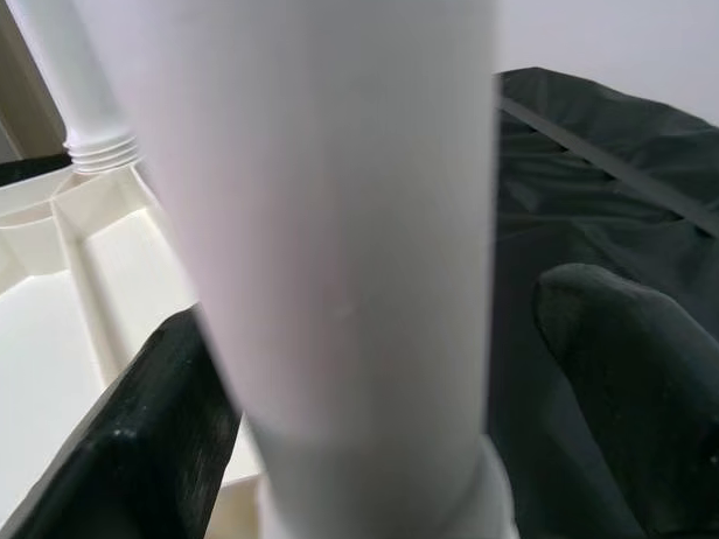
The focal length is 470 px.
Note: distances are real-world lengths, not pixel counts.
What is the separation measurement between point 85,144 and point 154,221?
0.225ft

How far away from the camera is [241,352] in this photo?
63 mm

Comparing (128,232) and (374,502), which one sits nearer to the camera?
(374,502)

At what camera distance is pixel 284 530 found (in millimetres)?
79

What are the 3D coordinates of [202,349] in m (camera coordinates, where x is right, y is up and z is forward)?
(-0.024, -0.012, 0.071)

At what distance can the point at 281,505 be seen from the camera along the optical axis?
7.7 cm

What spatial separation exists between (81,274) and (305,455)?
28.8cm

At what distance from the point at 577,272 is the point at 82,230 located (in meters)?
0.332

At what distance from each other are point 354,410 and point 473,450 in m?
0.027

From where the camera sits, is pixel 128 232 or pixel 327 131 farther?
pixel 128 232

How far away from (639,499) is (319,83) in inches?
2.80

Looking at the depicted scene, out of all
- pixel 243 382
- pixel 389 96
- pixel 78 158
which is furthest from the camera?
pixel 78 158

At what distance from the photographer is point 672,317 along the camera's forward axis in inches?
2.69

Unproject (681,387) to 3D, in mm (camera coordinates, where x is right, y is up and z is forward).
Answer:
(41, -15, 60)

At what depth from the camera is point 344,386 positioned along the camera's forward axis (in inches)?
2.31

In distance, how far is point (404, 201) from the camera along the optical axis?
53 millimetres

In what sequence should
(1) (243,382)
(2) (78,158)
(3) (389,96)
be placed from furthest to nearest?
(2) (78,158), (1) (243,382), (3) (389,96)

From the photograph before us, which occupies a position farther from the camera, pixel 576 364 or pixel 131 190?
pixel 131 190

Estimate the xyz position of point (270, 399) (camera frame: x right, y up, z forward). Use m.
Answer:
(-0.012, -0.018, 0.065)

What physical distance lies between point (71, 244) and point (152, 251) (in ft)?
0.189

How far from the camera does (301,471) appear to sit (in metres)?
0.070

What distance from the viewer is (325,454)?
0.216 feet

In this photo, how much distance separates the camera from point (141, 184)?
33.7cm
